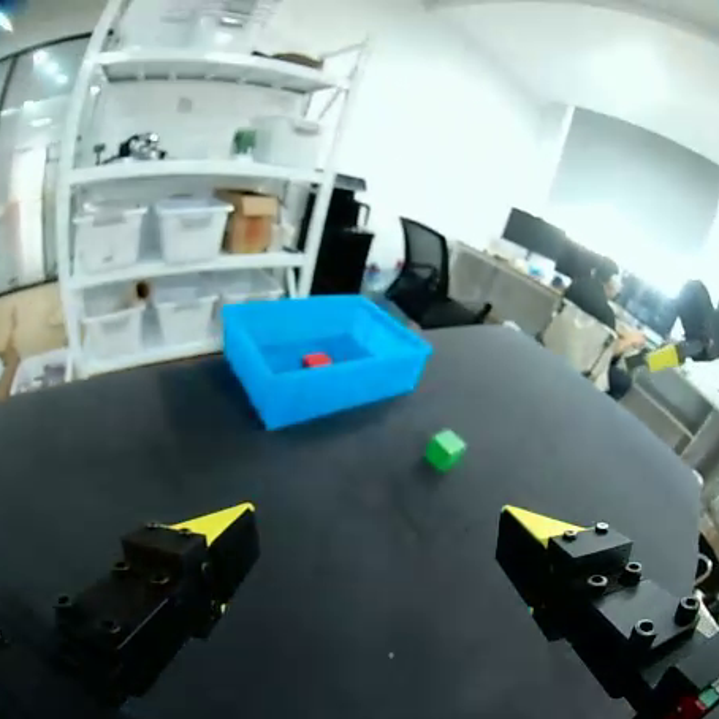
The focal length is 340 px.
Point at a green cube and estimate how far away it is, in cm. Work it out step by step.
Position in the image: (445, 450)
Edge pixels: (431, 464), (459, 436)
Span in the image = √((459 - 431)² + (464 - 436)²) = 40 px
True span ≈ 4.4 cm
Distance = focal length × true span / span in the image = 340 × 4.4 / 40 = 37.4 cm
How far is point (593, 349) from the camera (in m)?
1.648
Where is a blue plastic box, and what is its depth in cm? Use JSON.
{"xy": [391, 372], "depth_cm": 40.8}
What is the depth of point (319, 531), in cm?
25.6
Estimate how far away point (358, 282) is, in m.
1.873
